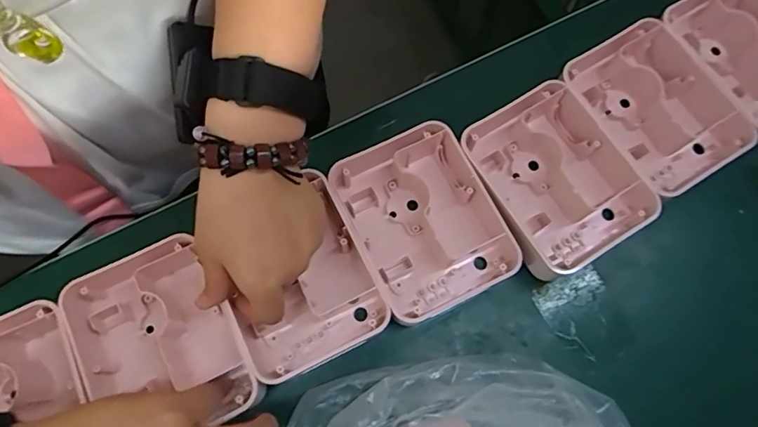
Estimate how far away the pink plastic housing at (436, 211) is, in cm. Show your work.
Opposite edges: (383, 141), (465, 300)
Real size ≈ 13.1 cm
Apparent size = √((465 - 383)² + (300 - 141)²) = 179 px
Focal length ≈ 510 px
Depth = focal length × real size / apparent size = 510 × 13.1 / 179 = 37.3 cm
